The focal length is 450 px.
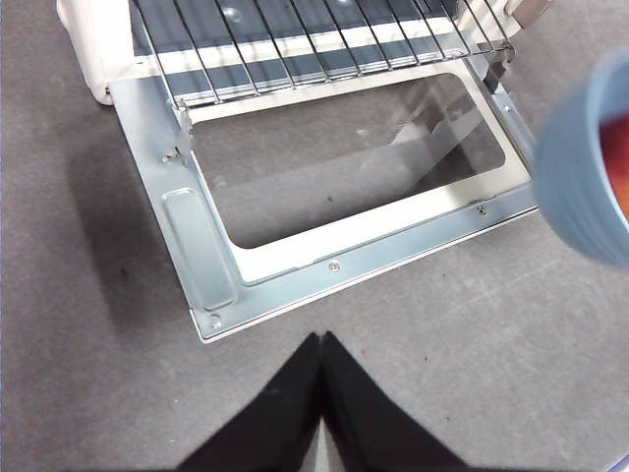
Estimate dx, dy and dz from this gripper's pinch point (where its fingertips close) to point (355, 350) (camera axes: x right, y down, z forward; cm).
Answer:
(2.1, 4.6, 17.5)

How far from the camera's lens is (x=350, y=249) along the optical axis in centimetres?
28.0

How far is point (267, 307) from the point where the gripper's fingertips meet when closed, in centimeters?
13.0

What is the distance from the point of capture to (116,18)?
0.737ft

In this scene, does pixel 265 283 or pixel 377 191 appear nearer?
pixel 265 283

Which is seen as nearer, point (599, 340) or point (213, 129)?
point (213, 129)

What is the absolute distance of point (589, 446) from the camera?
0.324m

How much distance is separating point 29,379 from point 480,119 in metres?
0.392

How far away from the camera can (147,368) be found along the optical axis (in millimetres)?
257

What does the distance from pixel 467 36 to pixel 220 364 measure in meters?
0.335

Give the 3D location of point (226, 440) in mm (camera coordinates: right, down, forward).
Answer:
(-16, 34, 74)

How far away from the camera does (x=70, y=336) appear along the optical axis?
0.823 ft

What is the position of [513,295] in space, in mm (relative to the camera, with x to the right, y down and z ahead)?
(150, 46, 352)

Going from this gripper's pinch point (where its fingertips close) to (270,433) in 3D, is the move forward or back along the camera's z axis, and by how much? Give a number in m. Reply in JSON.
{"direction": "back", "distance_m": 0.048}

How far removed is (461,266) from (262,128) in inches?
7.33

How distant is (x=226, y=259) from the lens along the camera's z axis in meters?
0.252

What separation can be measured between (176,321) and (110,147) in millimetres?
125

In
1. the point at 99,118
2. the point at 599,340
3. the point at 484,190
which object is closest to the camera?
the point at 99,118

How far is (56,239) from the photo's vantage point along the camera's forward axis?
267 millimetres

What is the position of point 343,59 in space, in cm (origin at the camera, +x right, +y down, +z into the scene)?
(1.6, -12.8, 32.4)

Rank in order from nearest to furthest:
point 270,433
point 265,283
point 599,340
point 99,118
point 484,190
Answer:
point 270,433, point 265,283, point 99,118, point 484,190, point 599,340

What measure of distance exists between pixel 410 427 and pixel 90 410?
0.743 ft

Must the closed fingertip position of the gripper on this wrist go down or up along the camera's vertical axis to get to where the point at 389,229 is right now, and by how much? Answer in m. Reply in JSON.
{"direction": "up", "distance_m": 0.034}

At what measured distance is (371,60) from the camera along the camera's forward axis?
0.333m

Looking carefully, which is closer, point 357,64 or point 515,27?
point 357,64

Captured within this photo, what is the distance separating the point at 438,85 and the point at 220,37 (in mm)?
217

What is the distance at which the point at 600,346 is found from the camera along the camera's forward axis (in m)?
0.359
